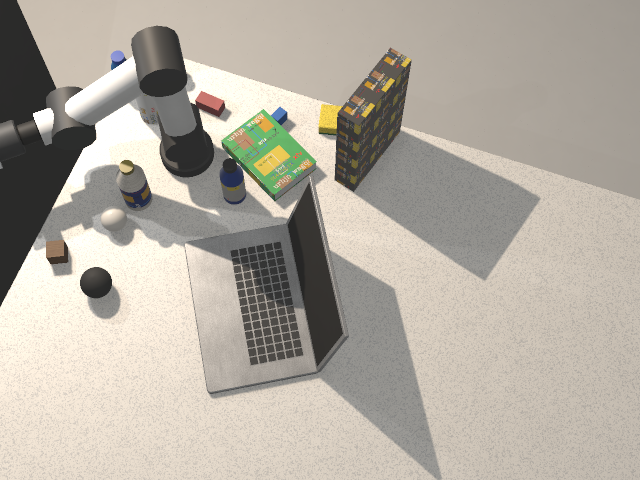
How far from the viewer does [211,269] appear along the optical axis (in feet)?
6.720

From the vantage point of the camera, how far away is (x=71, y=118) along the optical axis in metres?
1.960

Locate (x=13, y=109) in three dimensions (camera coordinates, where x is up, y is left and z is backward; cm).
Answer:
(34.4, 80.8, -249.6)

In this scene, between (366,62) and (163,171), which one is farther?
(366,62)

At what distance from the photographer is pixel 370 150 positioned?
6.760 ft

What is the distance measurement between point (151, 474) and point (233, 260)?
479 mm

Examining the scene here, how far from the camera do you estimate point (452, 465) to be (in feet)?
6.211

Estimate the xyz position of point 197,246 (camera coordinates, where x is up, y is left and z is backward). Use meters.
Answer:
(-0.014, 0.268, -2.070)

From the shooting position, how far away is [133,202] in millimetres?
2077

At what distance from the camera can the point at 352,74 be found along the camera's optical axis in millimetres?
3217

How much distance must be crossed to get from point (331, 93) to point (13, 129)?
1.427m

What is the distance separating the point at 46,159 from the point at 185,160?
0.854m

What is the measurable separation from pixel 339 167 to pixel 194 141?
32.0 centimetres

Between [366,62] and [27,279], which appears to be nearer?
[27,279]

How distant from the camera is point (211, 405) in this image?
76.36 inches

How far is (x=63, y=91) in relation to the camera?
198.6cm

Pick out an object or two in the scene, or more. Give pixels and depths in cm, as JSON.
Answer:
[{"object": "cube", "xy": [57, 252], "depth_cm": 203.4}, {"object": "laptop", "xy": [267, 300], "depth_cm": 201.9}]

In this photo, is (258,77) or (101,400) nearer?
(101,400)
